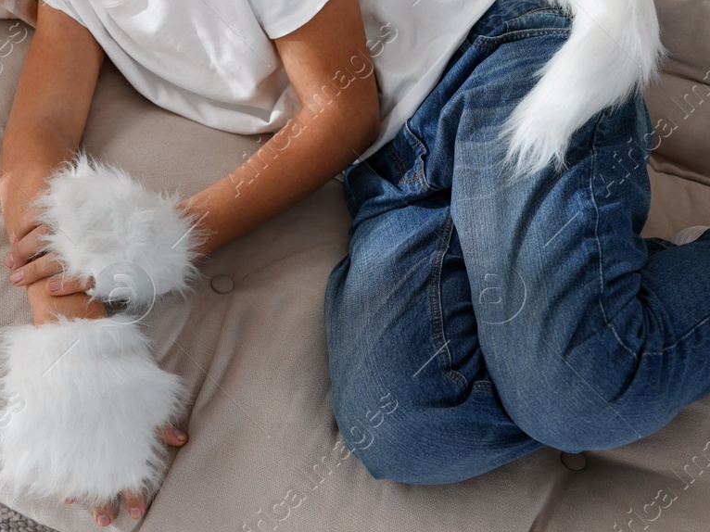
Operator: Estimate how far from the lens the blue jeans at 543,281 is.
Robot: 41.1 inches.
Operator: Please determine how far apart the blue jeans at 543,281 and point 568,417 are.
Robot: 4.8 inches.
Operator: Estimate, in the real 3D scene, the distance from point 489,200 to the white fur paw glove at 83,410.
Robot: 16.6 inches.
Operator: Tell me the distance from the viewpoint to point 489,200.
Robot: 43.3 inches.
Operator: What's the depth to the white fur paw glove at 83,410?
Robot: 39.3 inches.
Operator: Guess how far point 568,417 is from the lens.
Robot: 39.5 inches.
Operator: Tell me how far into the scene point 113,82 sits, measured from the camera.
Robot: 51.6 inches.
